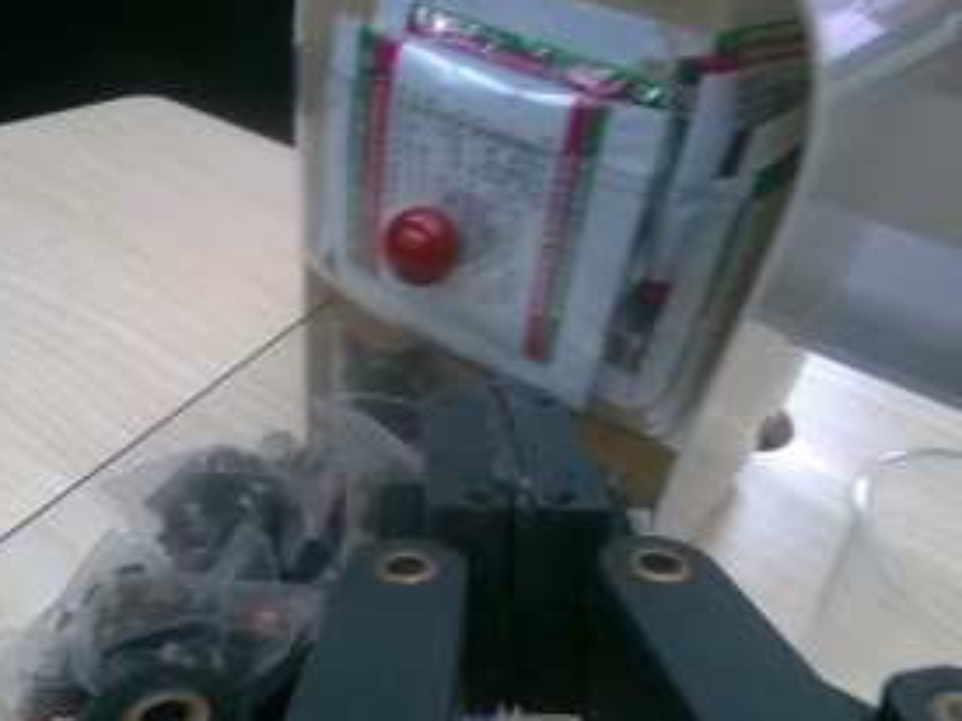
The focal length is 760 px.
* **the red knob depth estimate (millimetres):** 163
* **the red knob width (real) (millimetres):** 17
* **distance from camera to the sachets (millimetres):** 204
